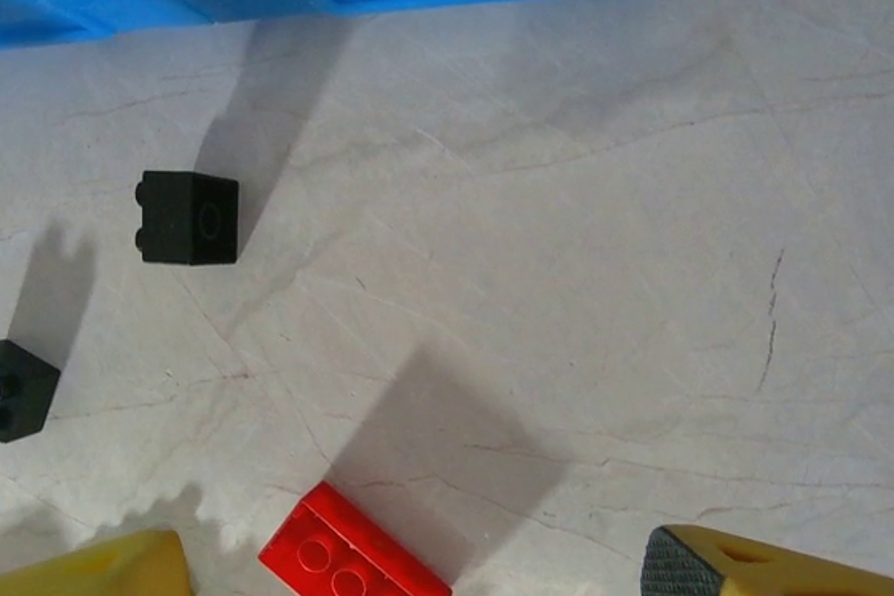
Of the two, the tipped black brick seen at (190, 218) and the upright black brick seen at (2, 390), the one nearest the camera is the tipped black brick.
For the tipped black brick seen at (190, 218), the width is 34 millimeters.
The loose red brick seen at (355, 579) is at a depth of 221 millimeters.
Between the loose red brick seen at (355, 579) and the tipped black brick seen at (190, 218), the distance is 137 millimeters.
